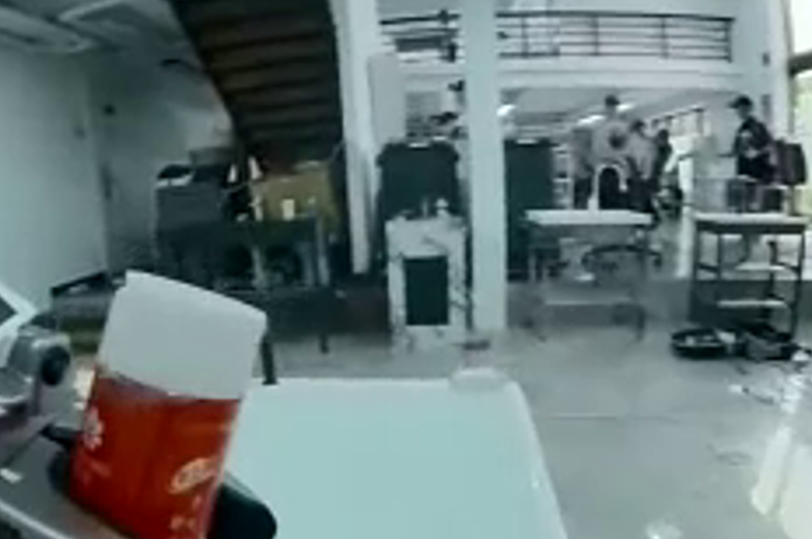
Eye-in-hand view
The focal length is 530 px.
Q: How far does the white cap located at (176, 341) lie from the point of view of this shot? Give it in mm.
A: Roughly 168 mm
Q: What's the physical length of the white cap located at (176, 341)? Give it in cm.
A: Roughly 4.9 cm
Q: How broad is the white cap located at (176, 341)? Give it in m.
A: Roughly 0.034 m
